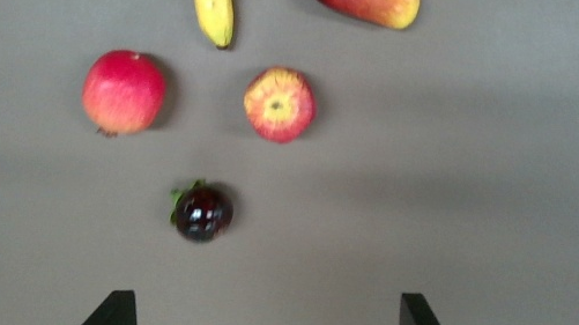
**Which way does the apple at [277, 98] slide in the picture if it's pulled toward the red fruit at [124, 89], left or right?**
Left.

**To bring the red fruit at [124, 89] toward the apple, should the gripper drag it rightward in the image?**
Yes.

